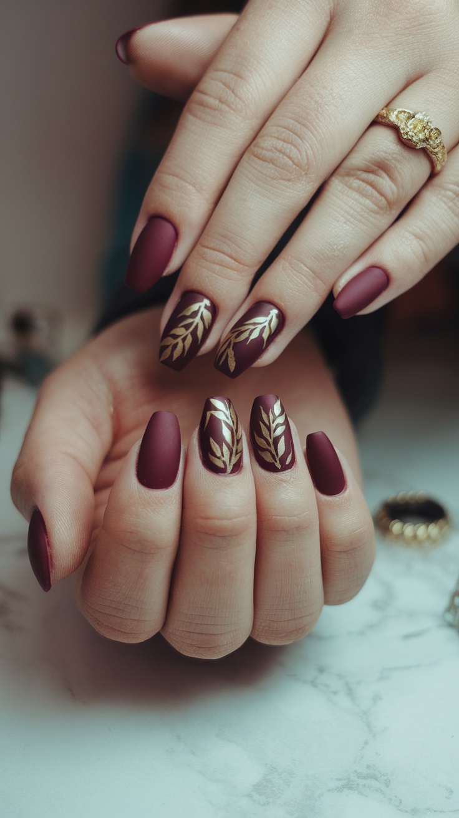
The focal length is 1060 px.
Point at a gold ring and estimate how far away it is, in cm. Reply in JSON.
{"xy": [411, 510], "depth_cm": 30.0}
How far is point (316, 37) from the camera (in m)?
0.257
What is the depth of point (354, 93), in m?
0.247
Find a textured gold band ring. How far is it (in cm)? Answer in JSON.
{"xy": [416, 133], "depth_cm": 24.8}
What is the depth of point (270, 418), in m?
0.228
